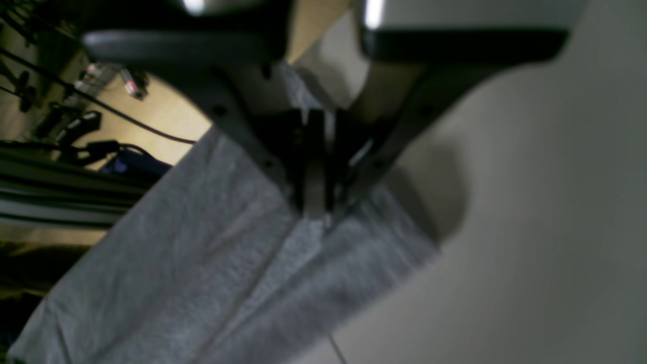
Please report the distance between the lens and the point at (597, 291). Answer in a sentence.
Answer:
The range from the camera to the point at (597, 291) is 0.143 metres.
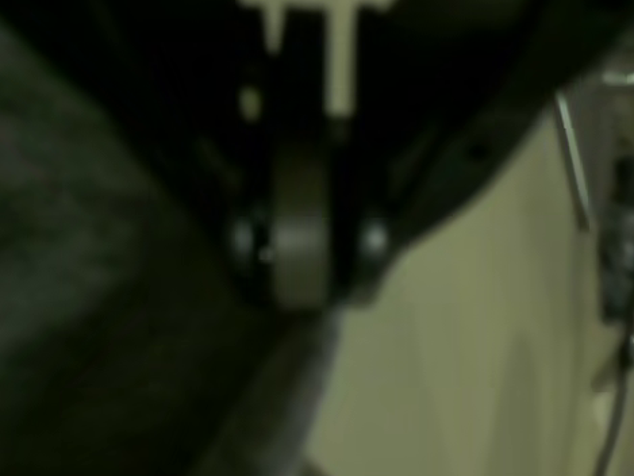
Please report the distance between the lens and the point at (156, 250). Answer in a sentence.
Answer:
The range from the camera to the point at (156, 250) is 0.198 metres.
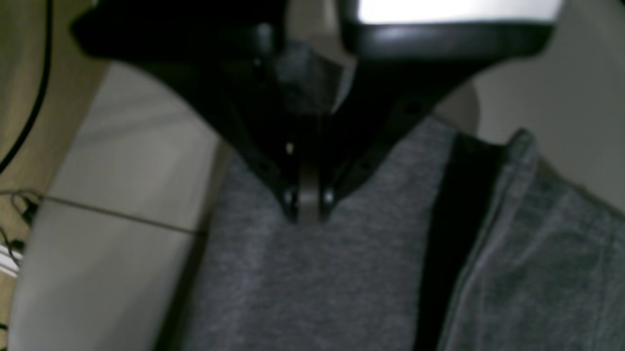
Please report the distance between the lens and the point at (42, 54). Answer in a sentence.
Answer:
The range from the camera to the point at (42, 54) is 0.731 metres.
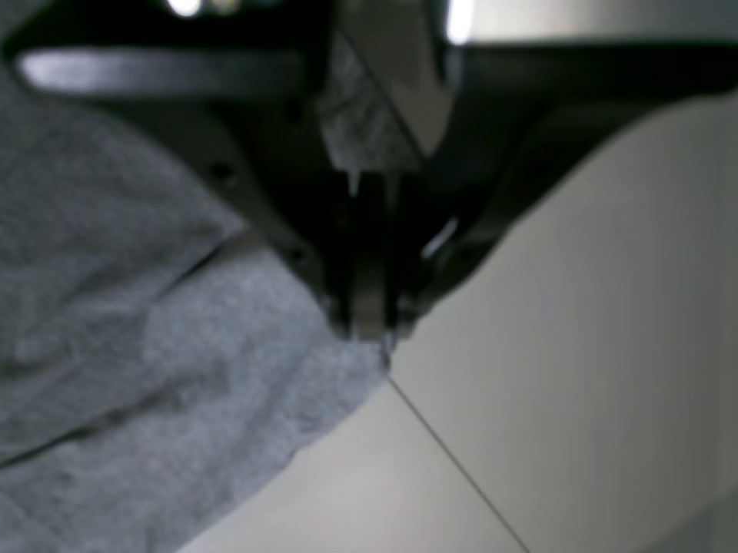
Please report the distance between the lens and the point at (87, 297). Answer in a sentence.
Answer:
The range from the camera to the point at (87, 297) is 0.243 metres.
